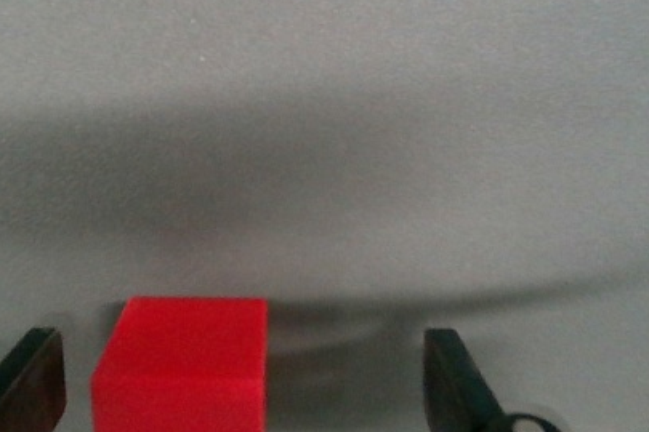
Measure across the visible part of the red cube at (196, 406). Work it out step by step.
Actual size: about 3.3 cm
Opposite edges: (91, 405), (264, 407)
Apparent size = sqrt((264 - 91)^2 + (407 - 405)^2) = 173 px
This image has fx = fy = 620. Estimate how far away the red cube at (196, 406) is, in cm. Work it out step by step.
Depth = focal length * actual size / apparent size = 620 * 3.3 / 173 = 11.8 cm
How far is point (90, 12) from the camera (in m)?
0.138
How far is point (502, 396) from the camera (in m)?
0.157
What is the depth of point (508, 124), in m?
0.143
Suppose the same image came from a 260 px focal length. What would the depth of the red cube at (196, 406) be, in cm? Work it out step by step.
Depth = focal length * actual size / apparent size = 260 * 3.3 / 173 = 5.0 cm
